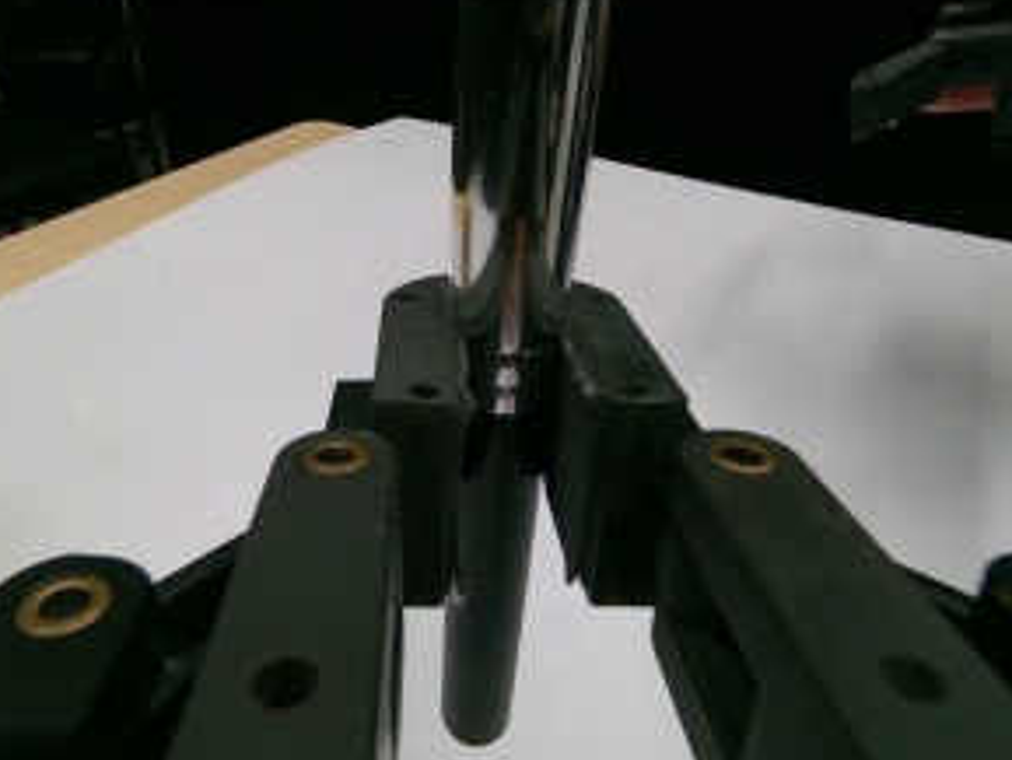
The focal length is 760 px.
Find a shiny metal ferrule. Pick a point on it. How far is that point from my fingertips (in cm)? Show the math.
Where the fingertips would meet: pixel (512, 357), depth ≈ 11.2 cm
Shiny metal ferrule: pixel (534, 19), depth ≈ 7.3 cm
Forward = object depth - fingertip depth = 7.3 - 11.2 = -3.9 cm
Right of the fingertips ≈ -0.1 cm
Down from the fingertips ≈ -3.3 cm
Distance = √(forward² + right² + down²) = √((-3.9)² + (-0.1)² + (-3.3)²) = 5.1 cm
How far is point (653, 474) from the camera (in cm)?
8.1
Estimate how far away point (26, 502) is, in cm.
26.8
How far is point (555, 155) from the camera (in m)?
0.081
